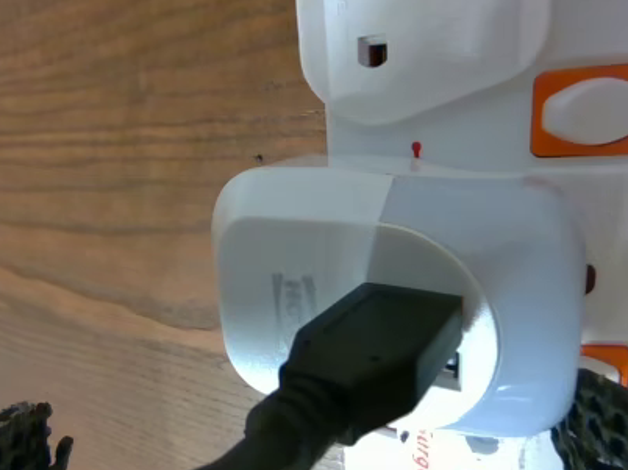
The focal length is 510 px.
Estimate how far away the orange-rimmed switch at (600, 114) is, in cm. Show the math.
True size ≈ 1.6 cm
Endpoints: (598, 66), (602, 155)
Size in the image = √((602 − 598)² + (155 − 66)²) = 89 px
Distance = focal length × true size / size in the image = 510 × 1.6 / 89 = 9.2 cm
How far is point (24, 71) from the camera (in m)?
0.200
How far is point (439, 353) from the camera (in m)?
0.067
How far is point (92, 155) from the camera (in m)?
0.195
